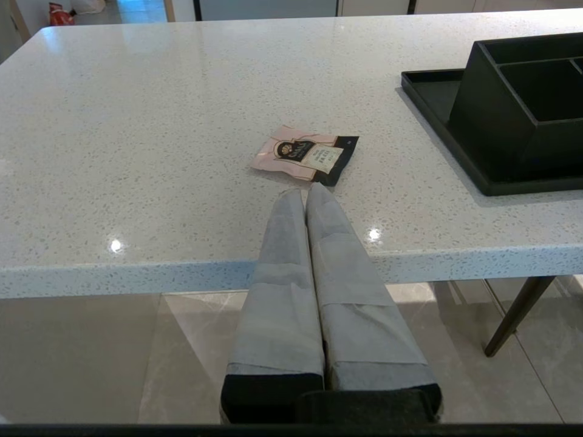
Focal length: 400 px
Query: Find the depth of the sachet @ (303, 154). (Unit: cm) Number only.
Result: 40.3
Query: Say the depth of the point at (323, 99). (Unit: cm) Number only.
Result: 50.9
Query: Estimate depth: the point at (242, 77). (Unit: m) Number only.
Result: 0.550
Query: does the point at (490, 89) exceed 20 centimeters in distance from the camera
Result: Yes
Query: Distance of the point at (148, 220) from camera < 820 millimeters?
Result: Yes
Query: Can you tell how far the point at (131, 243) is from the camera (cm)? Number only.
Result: 31.6
